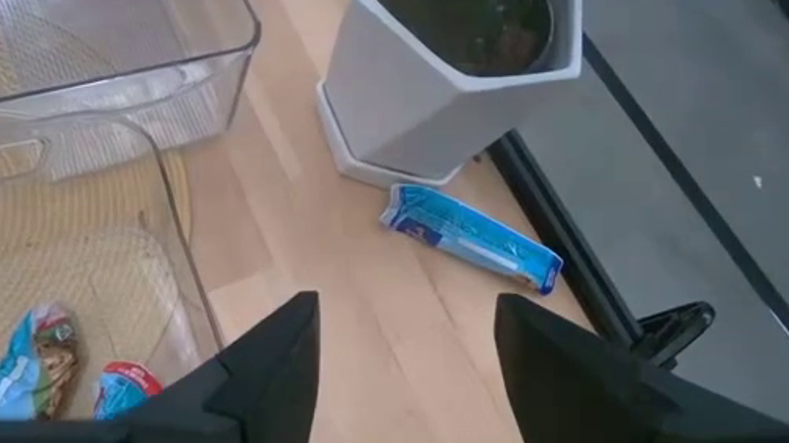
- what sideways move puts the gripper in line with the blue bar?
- 0.071m right
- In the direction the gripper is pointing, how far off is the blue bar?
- About 0.230m
